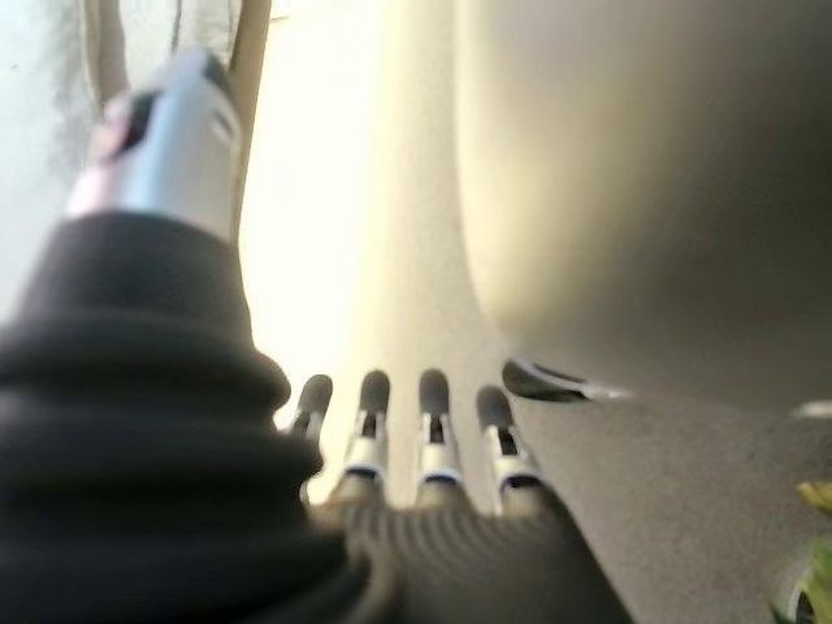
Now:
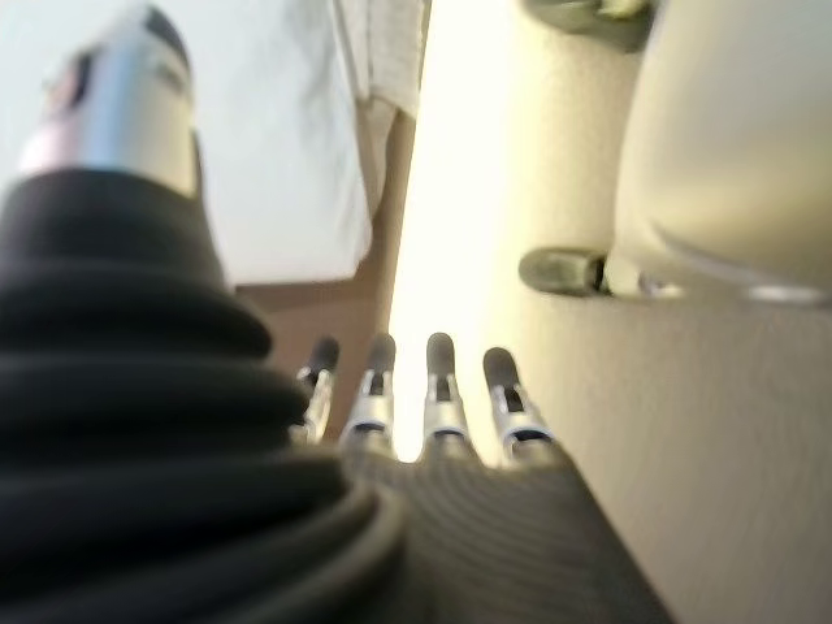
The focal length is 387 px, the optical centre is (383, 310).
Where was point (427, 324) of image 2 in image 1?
[284, 348]
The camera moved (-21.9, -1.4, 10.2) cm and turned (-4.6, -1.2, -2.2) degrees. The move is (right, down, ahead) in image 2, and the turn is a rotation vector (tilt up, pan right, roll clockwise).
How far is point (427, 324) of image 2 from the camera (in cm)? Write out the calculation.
In image 1: (284, 348)
Lens distortion: small
Without the rotation = (284, 348) rotated by (4.6, 1.2, 2.2) degrees = (292, 313)
Disparity in x = 292 - 427 = -135 px
Pixels from centre = 292 - 383 = -91 px
Depth = (focal length * move right - pixels from centre * move ahead) / disparity = (387 * (-21.9) - (-91) * 10.2) / (-135) = (-8475.3 - (-928.2)) / (-135) = -7547.1 / (-135) = 55.9 cm
